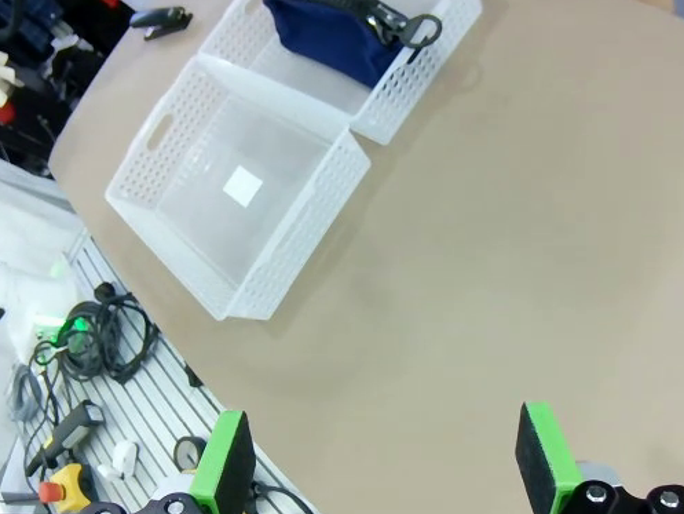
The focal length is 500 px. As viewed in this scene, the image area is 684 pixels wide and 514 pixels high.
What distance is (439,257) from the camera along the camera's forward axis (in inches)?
17.13

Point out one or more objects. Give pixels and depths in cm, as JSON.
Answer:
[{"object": "navy pouch", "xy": [339, 31], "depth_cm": 49.4}, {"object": "black stapler", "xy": [161, 22], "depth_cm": 74.9}]

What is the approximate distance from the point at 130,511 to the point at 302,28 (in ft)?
2.519

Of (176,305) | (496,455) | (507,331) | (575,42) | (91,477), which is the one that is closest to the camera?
(496,455)

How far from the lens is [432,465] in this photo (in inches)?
15.16

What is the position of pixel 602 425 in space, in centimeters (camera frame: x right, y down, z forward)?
(19.7, 12.8, 33.0)

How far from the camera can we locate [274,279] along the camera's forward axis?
47.2 centimetres

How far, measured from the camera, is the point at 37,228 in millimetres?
1821

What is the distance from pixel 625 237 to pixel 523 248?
87 millimetres

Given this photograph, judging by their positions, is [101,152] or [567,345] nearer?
[567,345]

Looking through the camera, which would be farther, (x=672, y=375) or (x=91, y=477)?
(x=91, y=477)

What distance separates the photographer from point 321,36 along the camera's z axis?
0.530 metres

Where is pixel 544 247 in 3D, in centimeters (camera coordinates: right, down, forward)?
(16.7, -0.9, 39.2)

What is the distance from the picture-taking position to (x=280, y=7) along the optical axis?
535mm

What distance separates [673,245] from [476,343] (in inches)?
7.23

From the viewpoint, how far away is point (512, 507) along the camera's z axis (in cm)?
34.3

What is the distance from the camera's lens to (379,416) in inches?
16.54

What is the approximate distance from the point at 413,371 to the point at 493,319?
0.082m
